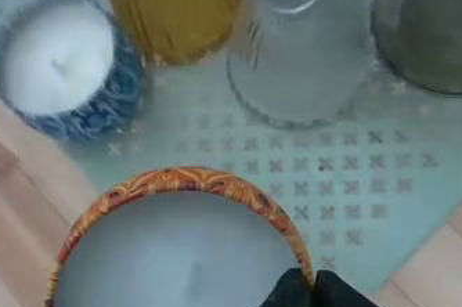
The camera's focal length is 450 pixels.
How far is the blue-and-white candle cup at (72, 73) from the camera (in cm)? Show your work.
Real span ≈ 6.7 cm
Edge pixels: (15, 16), (125, 126)
Apparent span = √((125 - 15)² + (126 - 16)²) = 156 px
Depth = focal length × real span / apparent span = 450 × 6.7 / 156 = 19.3 cm
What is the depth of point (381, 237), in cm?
19.5
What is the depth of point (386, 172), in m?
0.20
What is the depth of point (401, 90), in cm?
20.3
